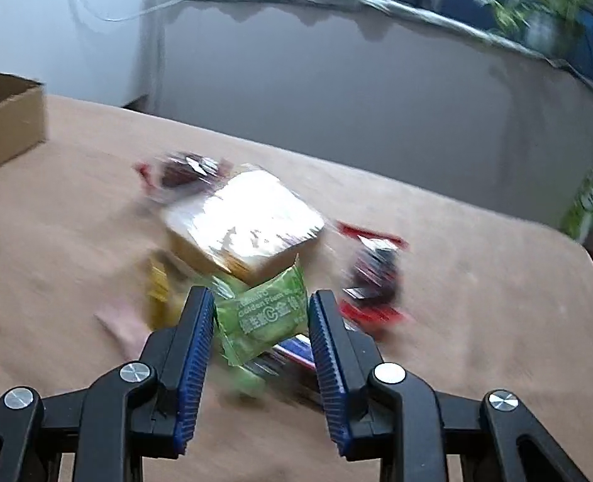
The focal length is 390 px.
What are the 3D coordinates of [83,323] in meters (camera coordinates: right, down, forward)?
(-0.122, 0.051, 0.198)

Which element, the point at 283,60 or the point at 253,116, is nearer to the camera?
the point at 283,60

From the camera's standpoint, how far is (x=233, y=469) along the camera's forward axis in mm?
158

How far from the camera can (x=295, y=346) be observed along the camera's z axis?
20.1 cm

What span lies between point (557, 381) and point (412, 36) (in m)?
0.68

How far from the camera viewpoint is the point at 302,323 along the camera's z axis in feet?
0.42

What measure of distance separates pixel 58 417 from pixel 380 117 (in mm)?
804

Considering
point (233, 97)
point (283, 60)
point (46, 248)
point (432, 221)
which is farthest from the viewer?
point (233, 97)

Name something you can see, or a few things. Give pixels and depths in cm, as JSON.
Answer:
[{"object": "paler green snack packet", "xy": [262, 317], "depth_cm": 12.6}, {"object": "box", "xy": [2, 117], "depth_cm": 26.7}, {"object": "potted plant", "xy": [536, 12], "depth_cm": 56.2}]

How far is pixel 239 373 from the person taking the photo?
0.19 m

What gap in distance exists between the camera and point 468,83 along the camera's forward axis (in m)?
0.70

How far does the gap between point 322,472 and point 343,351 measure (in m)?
0.11

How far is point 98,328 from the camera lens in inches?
7.84

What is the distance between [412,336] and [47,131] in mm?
422

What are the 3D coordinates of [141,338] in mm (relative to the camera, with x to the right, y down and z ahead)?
(-84, 55, 197)

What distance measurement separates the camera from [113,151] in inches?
13.92

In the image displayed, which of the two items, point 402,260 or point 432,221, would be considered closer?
point 402,260

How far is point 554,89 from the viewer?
0.66 m
